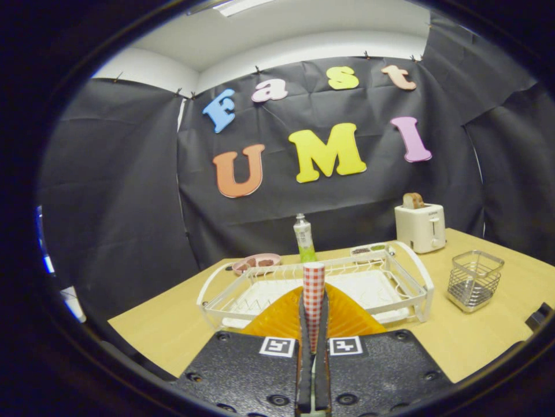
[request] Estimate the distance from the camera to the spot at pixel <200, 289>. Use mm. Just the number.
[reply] 584
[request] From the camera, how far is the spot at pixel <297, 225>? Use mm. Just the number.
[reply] 662
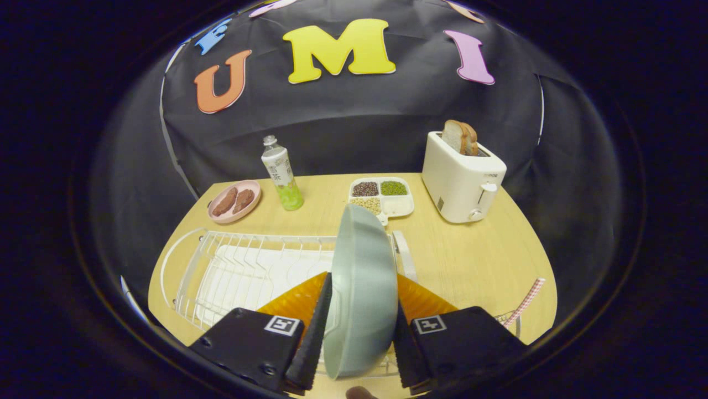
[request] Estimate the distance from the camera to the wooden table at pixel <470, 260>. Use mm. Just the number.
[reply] 295
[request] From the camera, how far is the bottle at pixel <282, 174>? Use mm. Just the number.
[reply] 394
